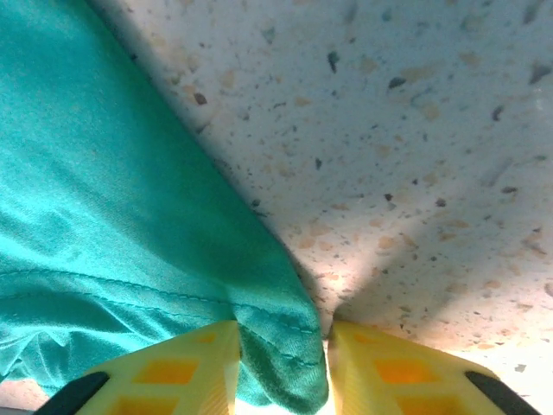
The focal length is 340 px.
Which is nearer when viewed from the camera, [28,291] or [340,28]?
[340,28]

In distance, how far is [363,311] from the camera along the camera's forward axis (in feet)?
0.270

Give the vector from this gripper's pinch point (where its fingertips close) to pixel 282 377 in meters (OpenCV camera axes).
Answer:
(0.000, 0.012, 0.002)

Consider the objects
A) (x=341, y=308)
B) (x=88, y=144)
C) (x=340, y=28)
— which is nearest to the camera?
(x=340, y=28)

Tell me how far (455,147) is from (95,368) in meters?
0.075

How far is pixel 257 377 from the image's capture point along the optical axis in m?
0.095

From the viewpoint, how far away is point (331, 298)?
0.082 meters

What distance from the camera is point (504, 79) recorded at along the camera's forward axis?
4.2 centimetres

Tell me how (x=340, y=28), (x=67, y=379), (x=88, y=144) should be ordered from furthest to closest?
1. (x=67, y=379)
2. (x=88, y=144)
3. (x=340, y=28)

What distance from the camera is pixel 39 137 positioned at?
0.065 metres

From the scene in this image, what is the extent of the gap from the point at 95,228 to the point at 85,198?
1.1cm

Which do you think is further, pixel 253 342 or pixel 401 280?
pixel 253 342

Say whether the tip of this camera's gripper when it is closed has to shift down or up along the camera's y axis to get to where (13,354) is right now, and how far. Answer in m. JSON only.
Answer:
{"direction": "down", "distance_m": 0.030}

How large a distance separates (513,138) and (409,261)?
0.097 ft

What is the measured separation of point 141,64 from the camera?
5.3 centimetres

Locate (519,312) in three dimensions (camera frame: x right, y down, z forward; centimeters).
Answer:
(5.0, 2.1, 6.9)

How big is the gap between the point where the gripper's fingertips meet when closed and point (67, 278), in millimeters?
67

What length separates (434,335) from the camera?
82 millimetres

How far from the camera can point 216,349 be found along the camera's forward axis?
0.237 ft

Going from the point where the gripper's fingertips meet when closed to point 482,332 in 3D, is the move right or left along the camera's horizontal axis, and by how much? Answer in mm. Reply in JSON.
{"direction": "right", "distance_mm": 45}

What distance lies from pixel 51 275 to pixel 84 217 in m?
0.038

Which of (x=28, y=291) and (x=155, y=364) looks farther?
(x=28, y=291)

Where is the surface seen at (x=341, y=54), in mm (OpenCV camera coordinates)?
(9, -21, 45)

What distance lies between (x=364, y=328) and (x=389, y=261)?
2.4 centimetres

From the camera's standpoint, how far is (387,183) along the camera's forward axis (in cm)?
5.6

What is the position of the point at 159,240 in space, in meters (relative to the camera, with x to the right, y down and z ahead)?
(-0.027, 0.007, 0.076)

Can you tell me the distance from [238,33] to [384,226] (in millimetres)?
41
